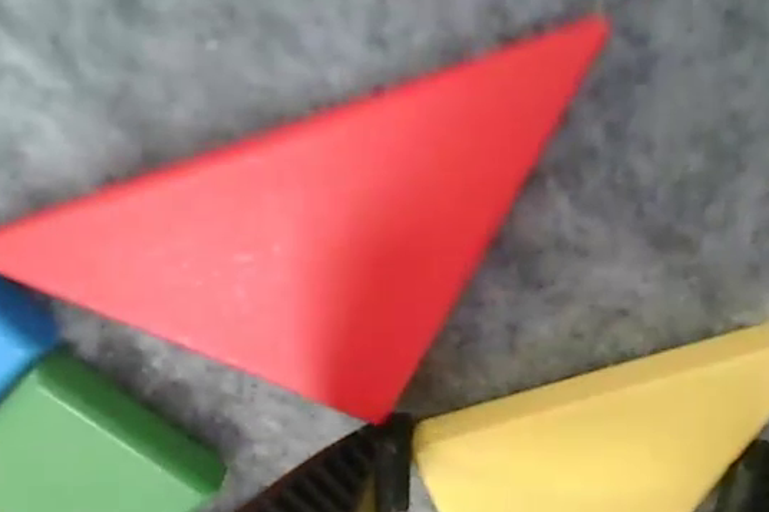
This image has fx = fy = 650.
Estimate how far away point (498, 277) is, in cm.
10.3
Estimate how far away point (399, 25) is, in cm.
8.8
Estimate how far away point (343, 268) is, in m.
0.097
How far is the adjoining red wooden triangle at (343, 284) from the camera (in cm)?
10.0
